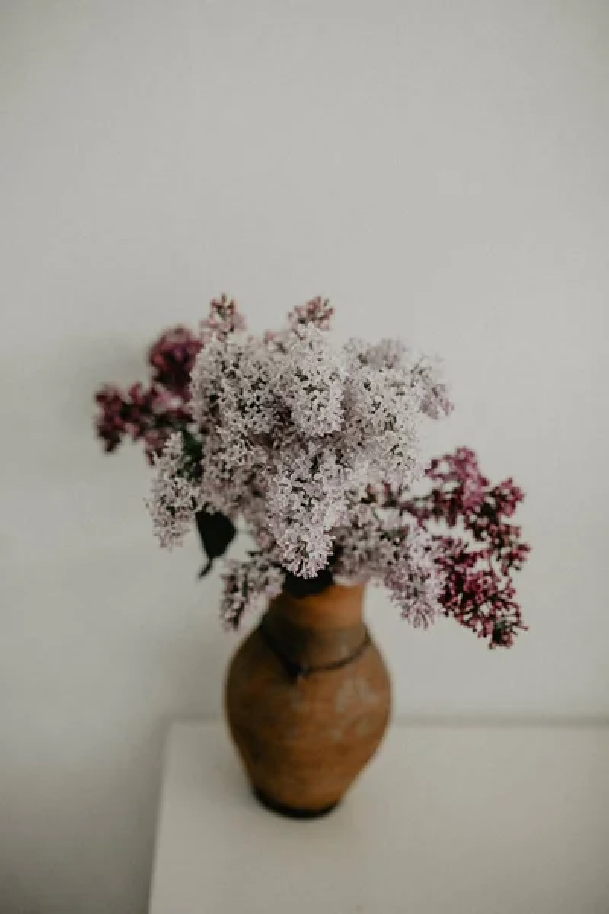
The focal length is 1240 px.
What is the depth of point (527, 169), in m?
1.381
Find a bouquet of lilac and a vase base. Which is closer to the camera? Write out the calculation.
Bouquet of lilac: pixel (317, 471), depth ≈ 106.5 cm
Vase base: pixel (290, 808), depth ≈ 129.2 cm
Comparison: 106.5 < 129.2
Answer: bouquet of lilac
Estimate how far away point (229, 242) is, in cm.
137.8
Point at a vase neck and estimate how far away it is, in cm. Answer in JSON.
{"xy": [318, 625], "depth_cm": 123.5}
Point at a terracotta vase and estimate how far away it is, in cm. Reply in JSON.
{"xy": [308, 699], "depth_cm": 123.2}
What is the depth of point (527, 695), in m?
1.515
